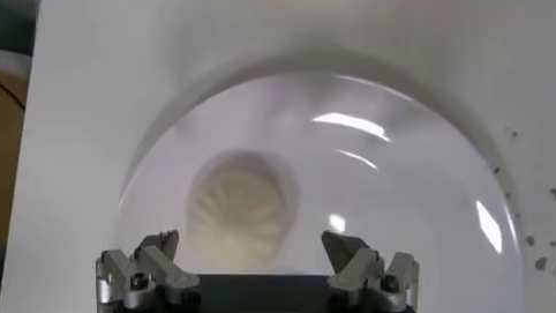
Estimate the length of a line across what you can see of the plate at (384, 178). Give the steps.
True size ≈ 28.6 cm
Edge pixels: (162, 134), (523, 268)
Size in pixels = √((523 - 162)² + (268 - 134)²) = 385 px
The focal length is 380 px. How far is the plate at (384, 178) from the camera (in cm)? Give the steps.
Depth = focal length × true size / size in pixels = 380 × 28.6 / 385 = 28.2 cm
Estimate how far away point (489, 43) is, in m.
0.292
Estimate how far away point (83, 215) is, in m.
0.332
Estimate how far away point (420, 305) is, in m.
0.303
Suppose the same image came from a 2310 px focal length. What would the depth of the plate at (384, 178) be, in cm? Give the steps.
Depth = focal length × true size / size in pixels = 2310 × 28.6 / 385 = 171.6 cm
